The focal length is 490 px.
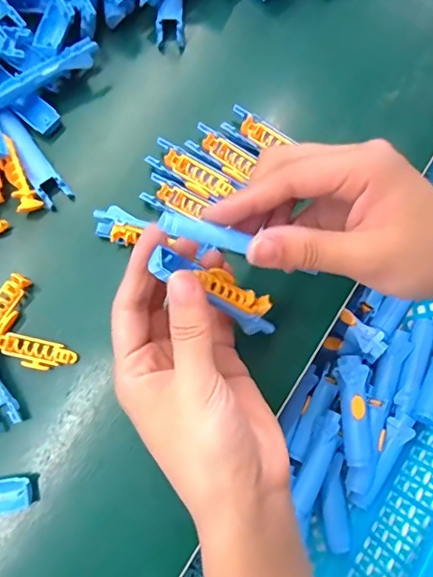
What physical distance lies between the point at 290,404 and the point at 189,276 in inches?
7.91

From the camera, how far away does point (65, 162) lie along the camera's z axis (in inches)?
13.21

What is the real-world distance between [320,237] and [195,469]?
0.375ft

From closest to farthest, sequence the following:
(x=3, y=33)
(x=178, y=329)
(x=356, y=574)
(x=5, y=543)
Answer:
(x=178, y=329)
(x=5, y=543)
(x=3, y=33)
(x=356, y=574)

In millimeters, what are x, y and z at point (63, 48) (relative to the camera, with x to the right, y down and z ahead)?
(-98, -155, 320)

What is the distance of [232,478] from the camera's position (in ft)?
0.667

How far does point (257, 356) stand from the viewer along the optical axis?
322mm

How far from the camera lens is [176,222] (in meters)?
0.214

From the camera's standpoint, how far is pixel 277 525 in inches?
8.61

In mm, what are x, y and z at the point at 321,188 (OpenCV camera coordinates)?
(46, -44, 213)

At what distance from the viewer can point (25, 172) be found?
0.311 metres

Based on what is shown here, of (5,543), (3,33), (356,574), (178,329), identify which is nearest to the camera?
(178,329)

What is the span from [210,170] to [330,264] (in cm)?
12.5

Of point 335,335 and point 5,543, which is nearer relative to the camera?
point 5,543

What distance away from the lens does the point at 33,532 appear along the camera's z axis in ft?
0.942

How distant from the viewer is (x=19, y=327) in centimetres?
30.4

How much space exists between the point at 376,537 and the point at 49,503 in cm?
23.4

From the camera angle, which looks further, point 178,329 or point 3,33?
point 3,33

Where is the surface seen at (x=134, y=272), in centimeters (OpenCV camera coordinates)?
(-3.8, -0.8, 23.1)

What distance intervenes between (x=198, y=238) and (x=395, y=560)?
26.9 centimetres

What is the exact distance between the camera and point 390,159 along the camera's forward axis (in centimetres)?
21.1

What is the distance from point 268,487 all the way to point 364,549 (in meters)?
0.197
